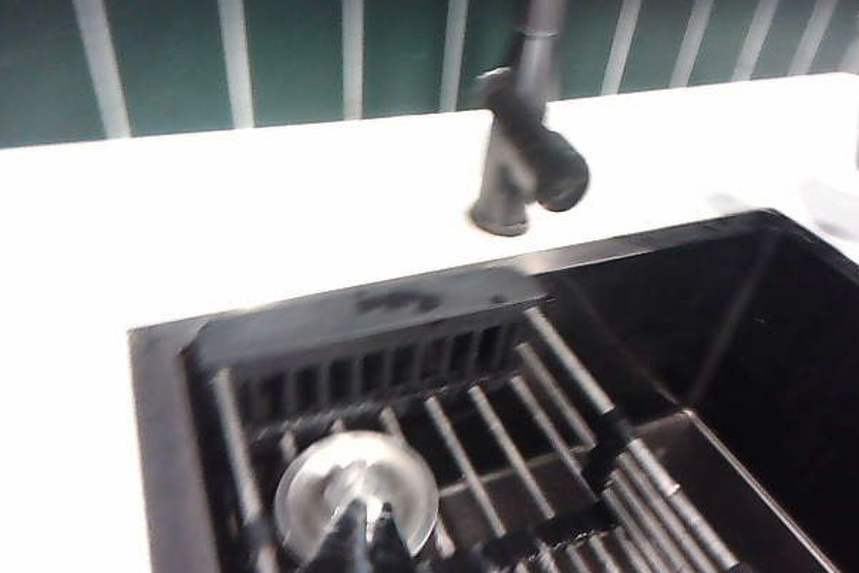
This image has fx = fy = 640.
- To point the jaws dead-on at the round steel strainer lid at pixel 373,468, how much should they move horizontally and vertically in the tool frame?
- 1.1in to the left, 7.6in down
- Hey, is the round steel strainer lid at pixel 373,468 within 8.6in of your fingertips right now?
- No
